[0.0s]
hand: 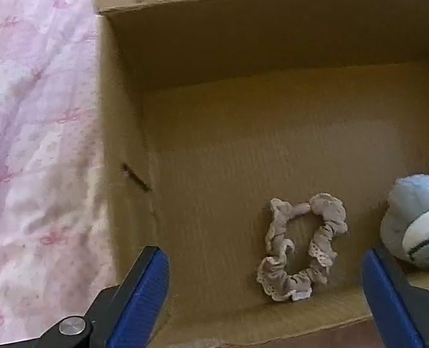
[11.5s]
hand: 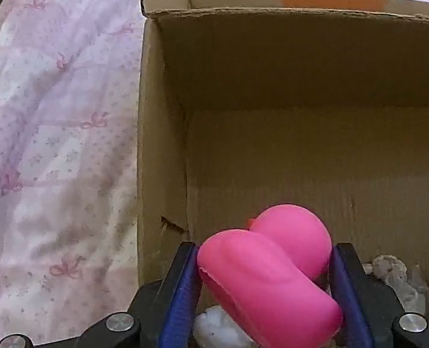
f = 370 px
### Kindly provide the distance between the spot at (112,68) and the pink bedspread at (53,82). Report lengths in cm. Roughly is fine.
6

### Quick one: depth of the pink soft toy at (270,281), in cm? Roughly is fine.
9

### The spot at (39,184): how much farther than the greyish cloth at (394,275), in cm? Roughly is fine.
7

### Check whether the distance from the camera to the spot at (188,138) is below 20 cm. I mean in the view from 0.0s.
No

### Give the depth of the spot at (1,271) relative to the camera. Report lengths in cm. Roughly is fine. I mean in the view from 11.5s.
24

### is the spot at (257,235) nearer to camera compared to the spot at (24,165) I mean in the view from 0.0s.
Yes

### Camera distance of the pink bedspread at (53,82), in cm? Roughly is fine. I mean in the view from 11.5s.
32

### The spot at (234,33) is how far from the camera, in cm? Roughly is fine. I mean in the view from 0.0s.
23

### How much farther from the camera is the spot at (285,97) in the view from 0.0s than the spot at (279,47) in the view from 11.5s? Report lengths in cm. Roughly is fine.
12

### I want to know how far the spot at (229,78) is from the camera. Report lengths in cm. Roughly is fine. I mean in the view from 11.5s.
20

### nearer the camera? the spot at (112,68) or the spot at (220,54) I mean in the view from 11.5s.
spot at (220,54)

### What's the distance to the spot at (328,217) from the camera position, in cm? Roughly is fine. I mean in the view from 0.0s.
25

